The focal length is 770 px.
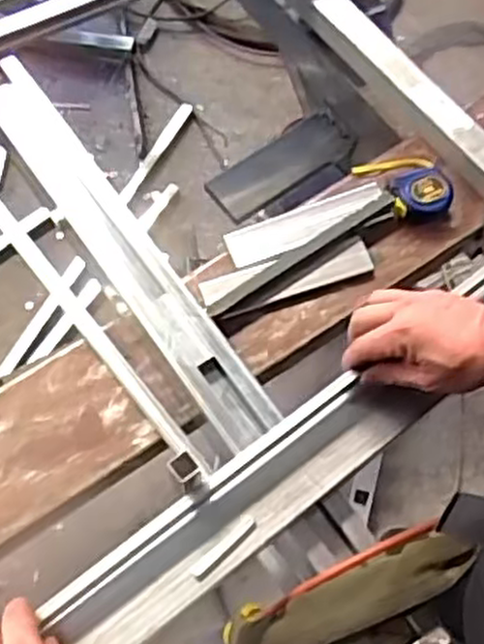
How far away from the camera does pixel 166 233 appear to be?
1584mm

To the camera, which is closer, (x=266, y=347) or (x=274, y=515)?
(x=274, y=515)

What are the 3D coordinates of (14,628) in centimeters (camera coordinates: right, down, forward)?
(-16.7, 22.4, 56.5)

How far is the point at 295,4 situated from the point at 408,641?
30.54 inches

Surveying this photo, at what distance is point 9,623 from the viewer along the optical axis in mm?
572

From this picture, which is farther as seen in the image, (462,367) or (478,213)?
(478,213)

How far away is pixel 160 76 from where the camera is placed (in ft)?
5.968

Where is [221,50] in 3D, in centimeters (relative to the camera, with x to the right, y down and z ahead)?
(-5.0, -64.8, 185.5)

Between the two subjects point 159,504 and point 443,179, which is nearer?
point 443,179

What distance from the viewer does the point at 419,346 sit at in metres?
0.624

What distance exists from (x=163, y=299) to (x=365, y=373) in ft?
0.728

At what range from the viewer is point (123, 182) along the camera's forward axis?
1699 millimetres

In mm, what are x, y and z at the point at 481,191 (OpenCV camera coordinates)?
(281, -153, 910)

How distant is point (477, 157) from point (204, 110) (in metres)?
0.977

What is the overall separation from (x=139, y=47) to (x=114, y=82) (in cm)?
11.0

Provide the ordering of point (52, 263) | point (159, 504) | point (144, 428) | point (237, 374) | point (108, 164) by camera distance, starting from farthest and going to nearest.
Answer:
point (108, 164), point (159, 504), point (52, 263), point (144, 428), point (237, 374)

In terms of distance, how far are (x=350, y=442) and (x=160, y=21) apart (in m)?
1.435

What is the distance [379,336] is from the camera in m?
0.637

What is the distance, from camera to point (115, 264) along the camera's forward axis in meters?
0.780

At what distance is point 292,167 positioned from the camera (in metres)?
1.136

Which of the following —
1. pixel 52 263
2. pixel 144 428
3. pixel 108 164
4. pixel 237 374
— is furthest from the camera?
pixel 108 164

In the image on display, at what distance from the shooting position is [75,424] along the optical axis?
815 millimetres

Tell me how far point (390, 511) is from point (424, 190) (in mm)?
740
